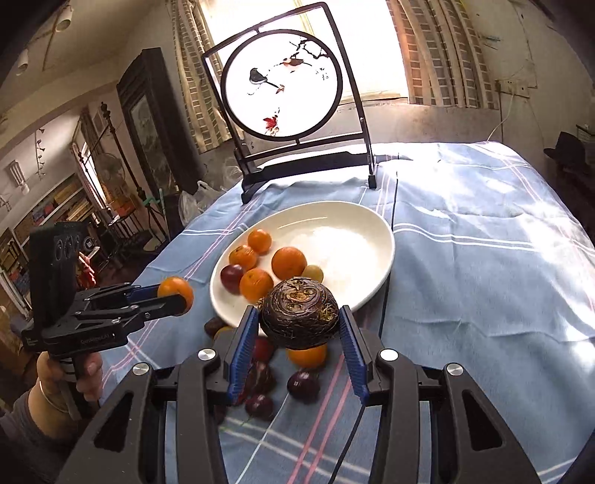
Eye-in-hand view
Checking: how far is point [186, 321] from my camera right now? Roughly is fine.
30 cm
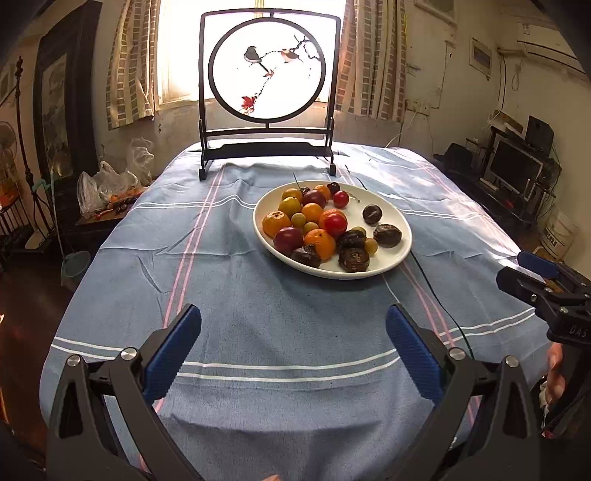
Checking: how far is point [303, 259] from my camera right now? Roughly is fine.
27 cm
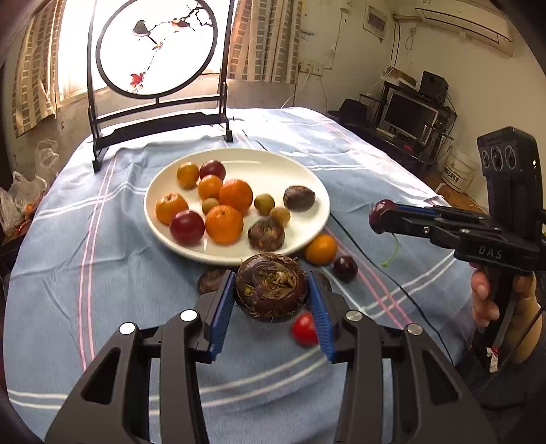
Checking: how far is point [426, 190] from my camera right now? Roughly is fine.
43 cm
